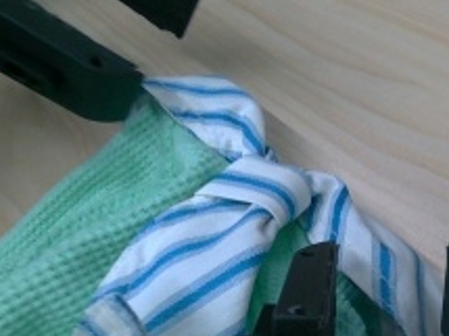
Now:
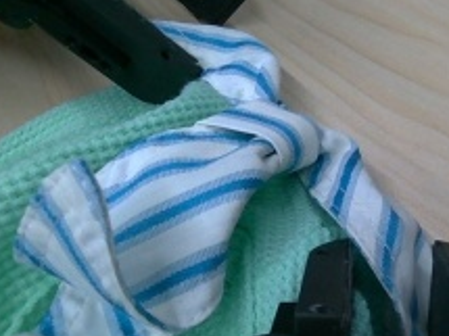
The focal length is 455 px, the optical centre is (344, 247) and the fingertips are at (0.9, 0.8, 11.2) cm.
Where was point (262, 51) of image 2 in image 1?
[245, 98]
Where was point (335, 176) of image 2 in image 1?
[327, 219]
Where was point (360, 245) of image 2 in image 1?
[356, 282]
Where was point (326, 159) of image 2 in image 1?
[319, 200]
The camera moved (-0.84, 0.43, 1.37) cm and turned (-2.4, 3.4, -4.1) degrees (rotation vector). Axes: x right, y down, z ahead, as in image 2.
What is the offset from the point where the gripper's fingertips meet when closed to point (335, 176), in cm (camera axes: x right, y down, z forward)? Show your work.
Match in image 1: (327, 219)
Lens distortion: small
With the camera's turn undone = (327, 219) rotated by (2.4, -3.4, 4.1) degrees = (303, 198)
Shift in x = 303 - 335 = -32 px
Pixels from centre = 303 - 344 = -41 px
Depth = (focal length · move right - pixels from centre · move ahead) / shift = (455 · (-0.84) - (-41) · 1.37) / (-32) = (-382.2 - (-56.17)) / (-32) = -326.03 / (-32) = 10.2 cm
Right of the camera = (x - centre x) · depth / focal length = (335 - 344) · 10.2 / 455 = -0.2 cm
Down from the camera = (y - centre y) · depth / focal length = (176 - 247) · 10.2 / 455 = -1.6 cm
From the fingertips = (right, down, depth) - fingertips = (-0.2, -1.6, 10.2) - (0.9, 0.8, 11.2) = (-1.1, -2.4, -1.0) cm
If I closed now, would that point be between the fingertips? no
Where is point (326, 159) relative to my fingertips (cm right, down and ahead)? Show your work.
Match in image 1: (319, 200)
Lens distortion: small
With the camera's turn undone = (319, 200) rotated by (2.4, -3.4, 4.1) degrees = (296, 178)
Shift in x = 296 - 326 = -30 px
Pixels from centre = 296 - 344 = -48 px
Depth = (focal length · move right - pixels from centre · move ahead) / shift = (455 · (-0.84) - (-48) · 1.37) / (-30) = (-382.2 - (-65.76)) / (-30) = -316.44 / (-30) = 10.5 cm
Right of the camera = (x - centre x) · depth / focal length = (326 - 344) · 10.5 / 455 = -0.4 cm
Down from the camera = (y - centre y) · depth / focal length = (159 - 247) · 10.5 / 455 = -2.0 cm
From the fingertips = (right, down, depth) - fingertips = (-0.4, -2.0, 10.5) - (0.9, 0.8, 11.2) = (-1.3, -2.8, -0.7) cm
If I closed now, would that point be between the fingertips? no
